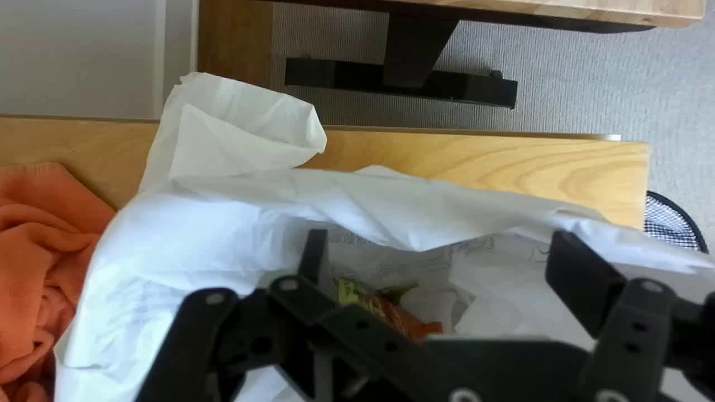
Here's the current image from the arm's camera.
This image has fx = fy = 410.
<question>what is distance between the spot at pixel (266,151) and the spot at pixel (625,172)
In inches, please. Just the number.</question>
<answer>15.2</answer>
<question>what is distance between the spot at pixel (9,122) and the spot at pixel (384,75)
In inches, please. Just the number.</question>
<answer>25.8</answer>
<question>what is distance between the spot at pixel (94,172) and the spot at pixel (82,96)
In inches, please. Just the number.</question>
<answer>17.2</answer>
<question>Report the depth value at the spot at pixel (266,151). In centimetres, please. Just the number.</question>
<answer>42.6</answer>
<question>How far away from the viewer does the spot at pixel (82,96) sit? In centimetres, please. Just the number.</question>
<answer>78.2</answer>
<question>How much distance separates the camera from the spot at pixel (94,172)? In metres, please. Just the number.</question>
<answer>0.453</answer>
